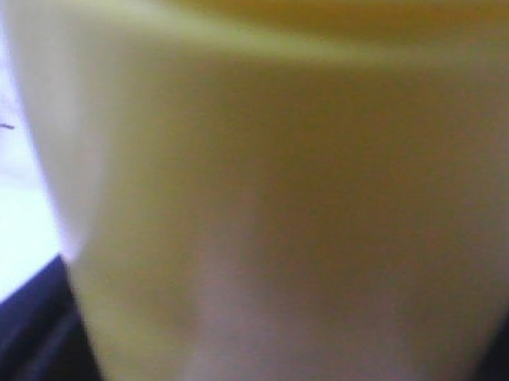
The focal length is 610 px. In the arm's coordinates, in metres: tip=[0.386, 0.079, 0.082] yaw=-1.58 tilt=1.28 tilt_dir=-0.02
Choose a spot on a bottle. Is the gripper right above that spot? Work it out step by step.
Bottle: pixel (295, 112)
Where the gripper would land: (282, 278)
Gap right in the image ≈ -0.001 m
Gap up in the image ≈ -0.010 m, after correcting for the viewing angle (in raw pixels, the point is above the landing spot)
Image right, in the arm's axes = (cos(yaw), sin(yaw)) = (cos(-1.58), sin(-1.58)) = (-0.009, -1.000)
Image up, in the arm's axes = (-sin(yaw), cos(yaw)) = (1.000, -0.009)
Move = gap right × image right + gap up × image up = -0.001 × (-0.009, -1.000) + (-0.010) × (1.000, -0.009) = (-0.010, 0.001) m
Target = tip + move = (0.386, 0.079) + (-0.010, 0.001) = (0.376, 0.080) m
Distance to move = √((-0.010)² + 0.001²) = 0.010 m
Lined up (within 0.02 m)? 0.010 < 0.02, so yes
